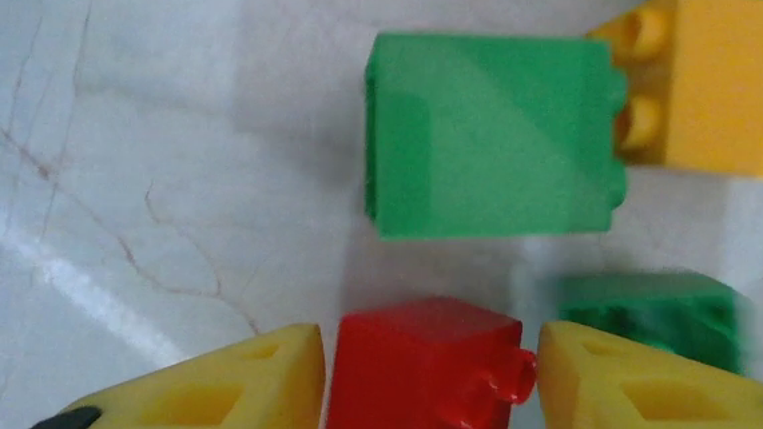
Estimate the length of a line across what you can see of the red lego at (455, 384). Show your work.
Real size ~ 3.3 cm
Opposite edges: (332, 384), (533, 384)
Apparent size = 533 - 332 = 201 px
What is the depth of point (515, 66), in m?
0.082
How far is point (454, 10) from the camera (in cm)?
11.3
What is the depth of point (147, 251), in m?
0.102
